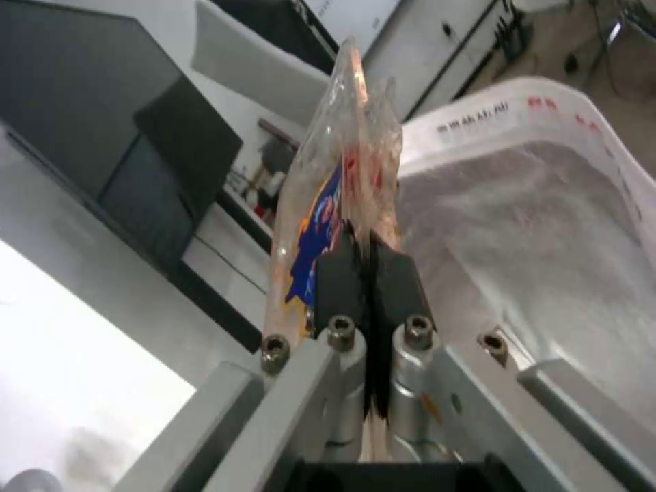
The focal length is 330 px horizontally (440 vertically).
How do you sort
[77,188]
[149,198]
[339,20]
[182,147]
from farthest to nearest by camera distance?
[339,20] > [182,147] > [149,198] > [77,188]

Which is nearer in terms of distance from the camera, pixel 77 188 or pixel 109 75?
pixel 77 188

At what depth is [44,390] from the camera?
819 millimetres

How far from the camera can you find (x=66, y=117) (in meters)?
0.761

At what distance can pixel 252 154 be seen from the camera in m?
2.777

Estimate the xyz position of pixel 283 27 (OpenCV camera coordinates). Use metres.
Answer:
(-0.216, -0.755, 1.535)

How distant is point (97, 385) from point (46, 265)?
252 mm

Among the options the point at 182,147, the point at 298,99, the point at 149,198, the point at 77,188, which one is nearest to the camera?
the point at 77,188

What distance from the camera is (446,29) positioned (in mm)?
2683

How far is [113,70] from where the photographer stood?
1010 millimetres

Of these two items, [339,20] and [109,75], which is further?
[339,20]

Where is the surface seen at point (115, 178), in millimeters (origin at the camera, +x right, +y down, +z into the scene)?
(-512, -121, 790)

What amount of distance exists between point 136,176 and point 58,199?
0.197 metres

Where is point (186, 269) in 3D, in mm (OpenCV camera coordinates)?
(-377, 47, 872)

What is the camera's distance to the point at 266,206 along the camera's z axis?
84.48 inches

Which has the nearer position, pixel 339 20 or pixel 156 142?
pixel 156 142

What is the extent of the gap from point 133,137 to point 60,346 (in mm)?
438

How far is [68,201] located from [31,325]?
0.245m

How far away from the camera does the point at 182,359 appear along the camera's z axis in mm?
879

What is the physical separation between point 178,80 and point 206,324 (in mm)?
784

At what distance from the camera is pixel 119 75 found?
40.23 inches

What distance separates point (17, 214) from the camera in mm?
743

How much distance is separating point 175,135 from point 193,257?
1.023 feet
